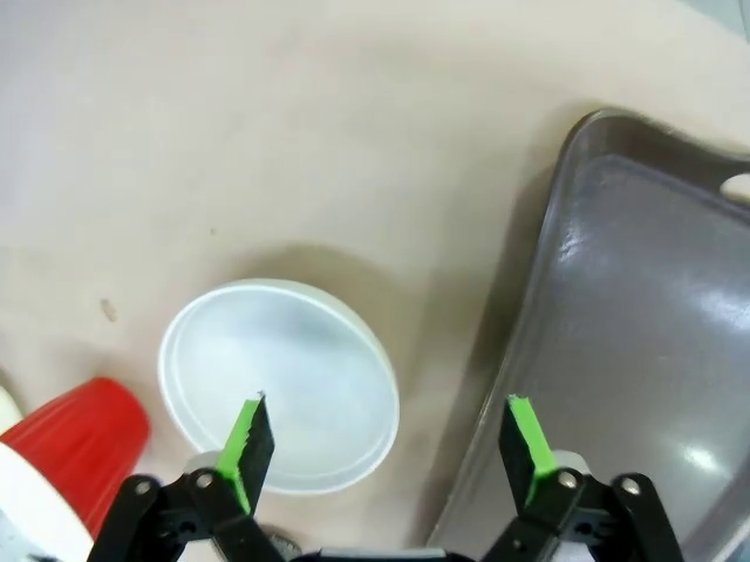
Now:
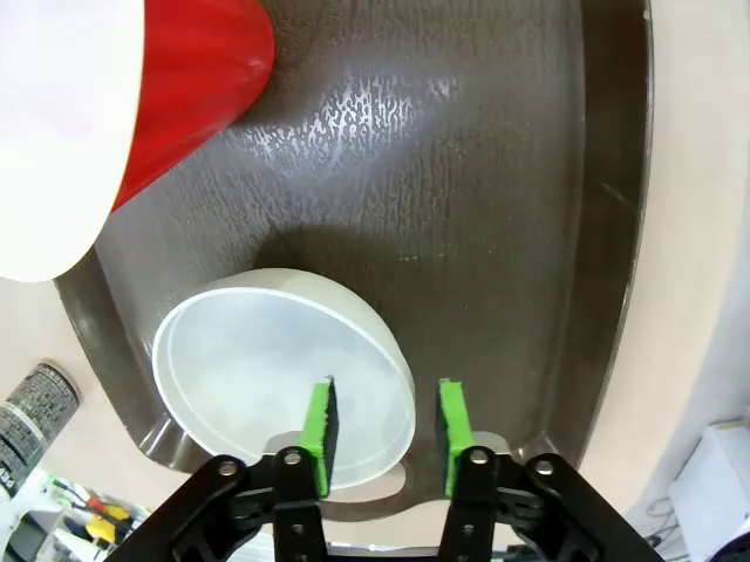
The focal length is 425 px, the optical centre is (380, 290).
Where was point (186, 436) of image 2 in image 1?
out of view
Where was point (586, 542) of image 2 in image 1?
on the gripper
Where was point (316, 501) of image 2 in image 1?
on the gripper
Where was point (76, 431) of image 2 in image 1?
out of view
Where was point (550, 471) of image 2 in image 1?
on the gripper
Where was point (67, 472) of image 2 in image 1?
out of view
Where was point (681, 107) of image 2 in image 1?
out of view
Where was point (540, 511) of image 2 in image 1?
on the gripper
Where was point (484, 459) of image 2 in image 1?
on the gripper
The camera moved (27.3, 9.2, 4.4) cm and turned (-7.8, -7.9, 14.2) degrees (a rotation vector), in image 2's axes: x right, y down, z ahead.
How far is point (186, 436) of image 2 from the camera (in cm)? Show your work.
In image 1: out of view, so can't triangulate
Estimated depth ~ 27.1 cm
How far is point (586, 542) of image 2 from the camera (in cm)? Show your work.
In image 1: it moves with the camera, so can't triangulate
Estimated depth ~ 7.0 cm
